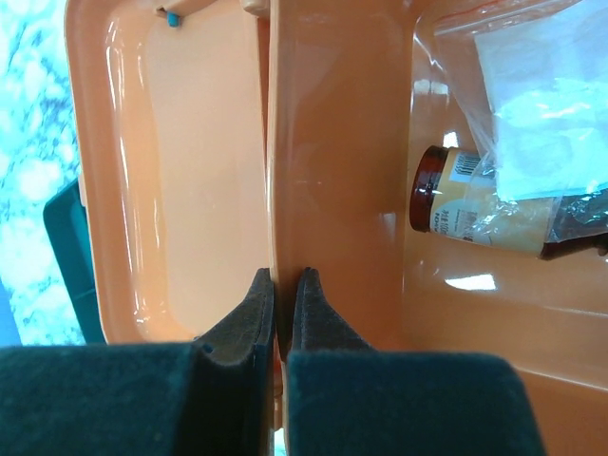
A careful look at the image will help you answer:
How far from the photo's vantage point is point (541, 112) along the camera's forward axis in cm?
15.6

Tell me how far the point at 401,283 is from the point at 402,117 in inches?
3.83

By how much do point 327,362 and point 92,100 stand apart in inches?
9.43

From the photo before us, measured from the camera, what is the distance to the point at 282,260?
0.426ft

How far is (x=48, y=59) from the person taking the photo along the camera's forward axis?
0.398 metres

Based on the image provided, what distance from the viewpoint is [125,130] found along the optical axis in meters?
0.223

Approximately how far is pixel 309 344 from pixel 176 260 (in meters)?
0.164

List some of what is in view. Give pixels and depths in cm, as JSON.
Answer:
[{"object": "brown bottle", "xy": [465, 199], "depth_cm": 18.0}]

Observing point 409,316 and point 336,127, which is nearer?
point 336,127

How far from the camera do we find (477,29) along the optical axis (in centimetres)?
18.2

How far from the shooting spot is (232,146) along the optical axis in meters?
0.179

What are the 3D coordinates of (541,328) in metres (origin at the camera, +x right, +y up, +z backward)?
(0.128, -0.053, -0.201)

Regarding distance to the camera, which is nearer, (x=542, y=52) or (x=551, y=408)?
(x=542, y=52)

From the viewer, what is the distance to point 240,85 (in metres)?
0.169

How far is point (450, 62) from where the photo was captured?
194 millimetres

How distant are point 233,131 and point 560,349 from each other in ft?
0.669

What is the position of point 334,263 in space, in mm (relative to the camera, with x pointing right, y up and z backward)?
(12, -14, -158)

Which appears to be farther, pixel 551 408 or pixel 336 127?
pixel 551 408
